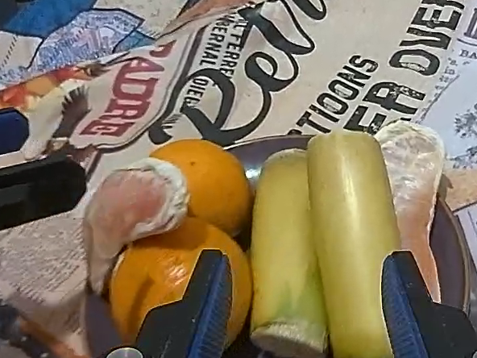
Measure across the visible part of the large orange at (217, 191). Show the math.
Real span ≈ 5.8 cm
Opposite edges: (182, 139), (243, 229)
Apparent span = √((243 − 182)² + (229 − 139)²) = 109 px
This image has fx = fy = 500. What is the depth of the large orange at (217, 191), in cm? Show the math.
Distance from the camera = focal length × real span ÷ apparent span = 500 × 5.8 ÷ 109 = 26.6 cm
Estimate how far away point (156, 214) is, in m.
0.188
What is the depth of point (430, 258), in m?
0.225
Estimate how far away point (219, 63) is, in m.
0.417
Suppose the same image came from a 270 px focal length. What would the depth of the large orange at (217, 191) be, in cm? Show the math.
Distance from the camera = focal length × real span ÷ apparent span = 270 × 5.8 ÷ 109 = 14.4 cm
